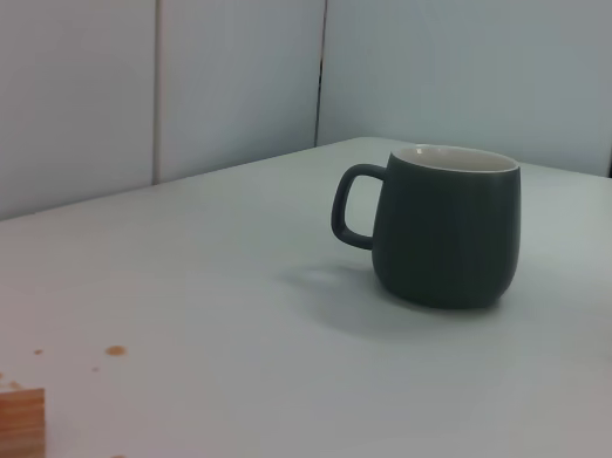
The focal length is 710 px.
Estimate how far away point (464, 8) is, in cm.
86.6
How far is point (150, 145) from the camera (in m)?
0.66
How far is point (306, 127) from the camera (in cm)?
92.6
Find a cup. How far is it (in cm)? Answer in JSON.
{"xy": [443, 244], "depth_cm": 42.5}
